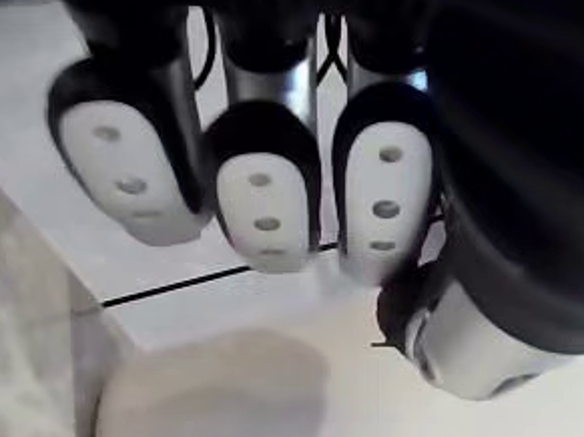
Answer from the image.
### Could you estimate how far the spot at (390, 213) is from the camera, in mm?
Looks like 103 millimeters.

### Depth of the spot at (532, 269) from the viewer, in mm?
I'd say 78 millimeters.

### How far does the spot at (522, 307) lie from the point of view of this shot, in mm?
It's roughly 84 millimeters from the lens.

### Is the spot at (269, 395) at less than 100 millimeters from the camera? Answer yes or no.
No.

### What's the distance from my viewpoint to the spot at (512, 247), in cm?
I'd estimate 7.8 centimeters.

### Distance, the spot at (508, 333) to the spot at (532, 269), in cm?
It's about 1.6 centimeters.

